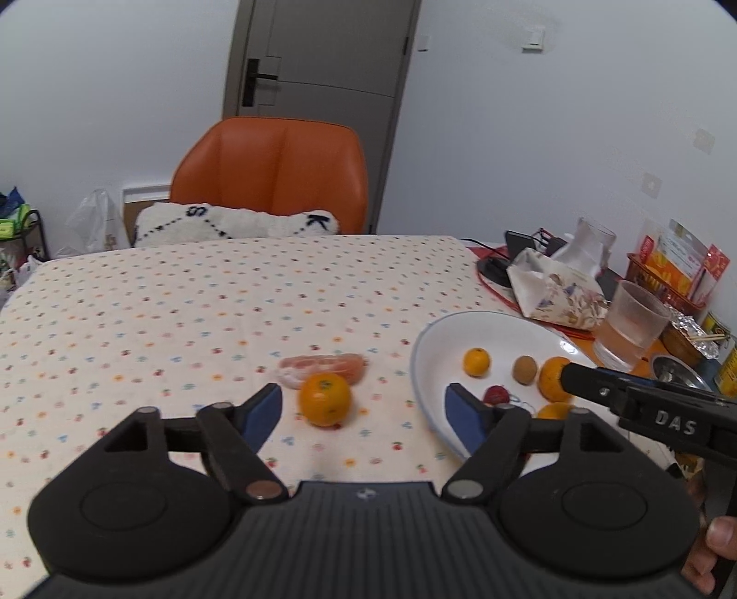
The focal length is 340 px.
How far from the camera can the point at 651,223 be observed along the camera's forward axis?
593 mm

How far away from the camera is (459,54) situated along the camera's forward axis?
1.118 meters

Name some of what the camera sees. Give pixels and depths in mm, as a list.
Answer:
- orange [325,399]: 222 mm

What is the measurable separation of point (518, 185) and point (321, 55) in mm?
1108

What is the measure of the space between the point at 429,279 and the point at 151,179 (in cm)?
151.6

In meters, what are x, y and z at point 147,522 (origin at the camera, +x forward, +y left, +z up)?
(0.043, 0.039, -0.038)

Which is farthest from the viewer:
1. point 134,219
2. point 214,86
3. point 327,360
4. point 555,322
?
point 134,219

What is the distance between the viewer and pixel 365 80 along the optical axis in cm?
144.9

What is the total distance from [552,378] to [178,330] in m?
0.350

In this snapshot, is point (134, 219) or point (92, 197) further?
point (134, 219)

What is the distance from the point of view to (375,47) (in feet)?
4.434

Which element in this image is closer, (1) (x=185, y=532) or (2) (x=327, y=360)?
(1) (x=185, y=532)

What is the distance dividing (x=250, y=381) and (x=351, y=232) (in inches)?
19.66

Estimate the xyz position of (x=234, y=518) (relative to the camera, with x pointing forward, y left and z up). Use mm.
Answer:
(52, 24, -39)

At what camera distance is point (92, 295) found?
0.303 m

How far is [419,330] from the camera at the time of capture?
356 millimetres

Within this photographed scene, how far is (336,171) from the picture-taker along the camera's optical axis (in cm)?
71.1

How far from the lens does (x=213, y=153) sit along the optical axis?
0.700 m
